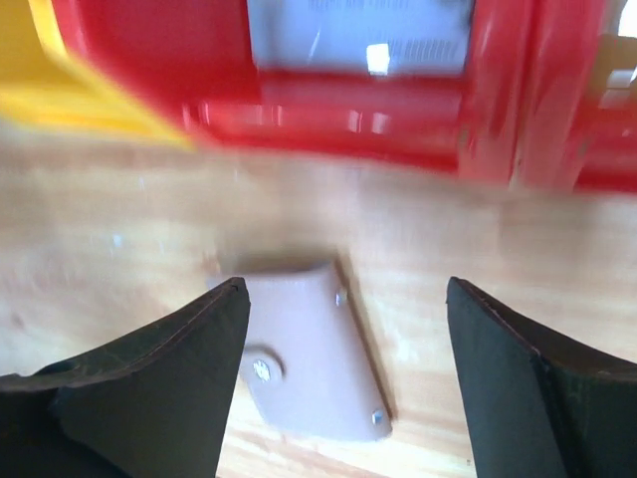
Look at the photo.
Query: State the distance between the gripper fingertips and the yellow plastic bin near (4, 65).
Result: approx. 7.5 inches
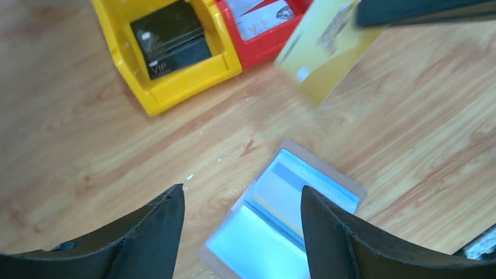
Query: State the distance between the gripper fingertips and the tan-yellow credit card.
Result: approx. 4.7 inches
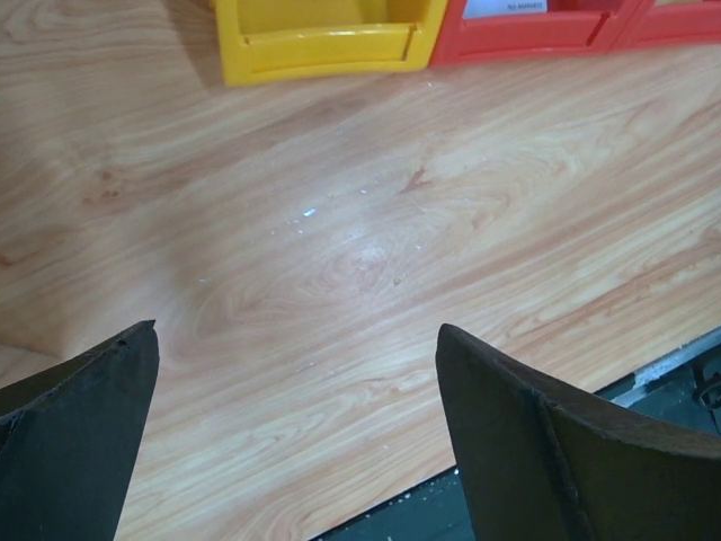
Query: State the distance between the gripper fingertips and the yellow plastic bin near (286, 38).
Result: approx. 6.9 inches
